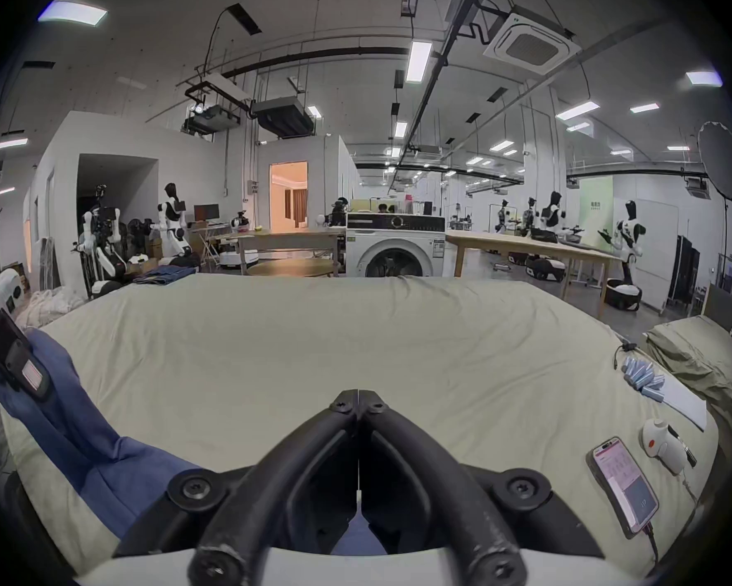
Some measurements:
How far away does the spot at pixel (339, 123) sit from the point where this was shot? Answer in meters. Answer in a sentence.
The spot at pixel (339, 123) lies at roughly 6.904 meters from the camera.
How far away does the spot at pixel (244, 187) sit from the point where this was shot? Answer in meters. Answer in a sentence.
The spot at pixel (244, 187) lies at roughly 5.174 meters from the camera.
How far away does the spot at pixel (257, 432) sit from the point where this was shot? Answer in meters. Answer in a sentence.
The spot at pixel (257, 432) lies at roughly 0.240 meters from the camera.
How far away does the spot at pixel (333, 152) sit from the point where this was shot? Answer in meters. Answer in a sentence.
The spot at pixel (333, 152) lies at roughly 5.540 meters from the camera.
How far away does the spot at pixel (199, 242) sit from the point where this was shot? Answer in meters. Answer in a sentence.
The spot at pixel (199, 242) lies at roughly 3.875 meters from the camera.
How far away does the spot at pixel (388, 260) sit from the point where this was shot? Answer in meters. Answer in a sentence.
The spot at pixel (388, 260) lies at roughly 1.388 meters from the camera.
